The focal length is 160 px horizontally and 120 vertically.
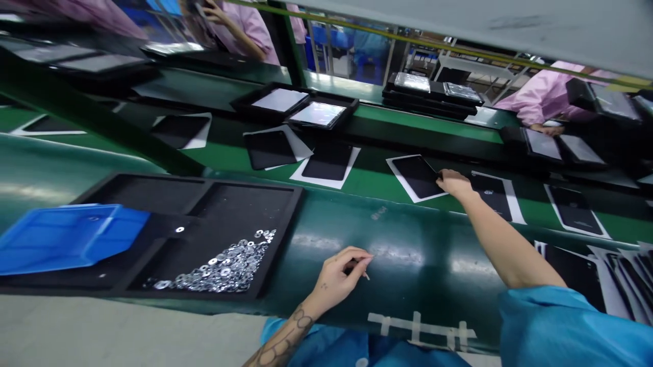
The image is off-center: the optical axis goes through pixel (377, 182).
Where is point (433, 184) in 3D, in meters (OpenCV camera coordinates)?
(0.184, 0.009, 0.525)

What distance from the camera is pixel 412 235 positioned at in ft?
1.365

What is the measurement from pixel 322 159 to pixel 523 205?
0.707 meters

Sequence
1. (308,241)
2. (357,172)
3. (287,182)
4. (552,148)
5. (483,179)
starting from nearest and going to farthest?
(308,241) < (287,182) < (357,172) < (483,179) < (552,148)

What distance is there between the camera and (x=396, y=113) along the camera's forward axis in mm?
777

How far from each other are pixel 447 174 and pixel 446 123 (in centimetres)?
49.1

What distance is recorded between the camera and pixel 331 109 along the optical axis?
25.59 inches

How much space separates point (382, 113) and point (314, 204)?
63.5 centimetres

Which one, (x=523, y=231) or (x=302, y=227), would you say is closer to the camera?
(x=302, y=227)

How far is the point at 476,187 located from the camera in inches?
22.00

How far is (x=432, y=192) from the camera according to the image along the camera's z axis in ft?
1.655

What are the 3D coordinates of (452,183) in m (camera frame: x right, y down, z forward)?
(0.216, 0.006, 0.460)

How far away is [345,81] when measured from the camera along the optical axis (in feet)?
2.923

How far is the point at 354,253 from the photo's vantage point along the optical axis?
0.311 m

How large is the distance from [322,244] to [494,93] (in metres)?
3.371

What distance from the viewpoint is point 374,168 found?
21.13 inches

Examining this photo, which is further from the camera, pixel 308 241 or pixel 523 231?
pixel 523 231

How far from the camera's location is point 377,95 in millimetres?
867

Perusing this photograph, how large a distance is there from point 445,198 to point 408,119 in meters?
0.539

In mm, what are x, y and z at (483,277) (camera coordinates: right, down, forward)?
(255, 304, 383)

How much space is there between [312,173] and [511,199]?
2.206ft

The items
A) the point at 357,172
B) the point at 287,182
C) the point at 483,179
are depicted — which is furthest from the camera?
the point at 483,179

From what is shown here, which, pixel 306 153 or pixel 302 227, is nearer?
pixel 302 227
